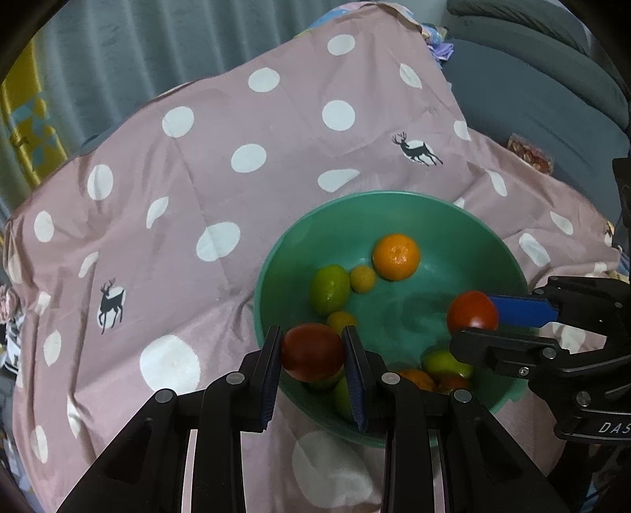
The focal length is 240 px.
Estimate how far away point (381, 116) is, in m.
0.409
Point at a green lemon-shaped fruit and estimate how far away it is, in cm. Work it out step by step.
Location: (329, 293)
Endpoints: (330, 265), (330, 313)
Size in the image = 313 - 265 = 48 px
Real size ~ 4.3 cm
Depth = focal length * real size / size in the image = 240 * 4.3 / 48 = 21.5 cm
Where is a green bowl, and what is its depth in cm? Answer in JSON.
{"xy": [399, 316], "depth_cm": 21.7}
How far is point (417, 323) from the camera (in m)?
0.210
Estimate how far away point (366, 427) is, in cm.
6.5
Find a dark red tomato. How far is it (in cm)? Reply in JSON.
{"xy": [312, 351], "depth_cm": 9.9}
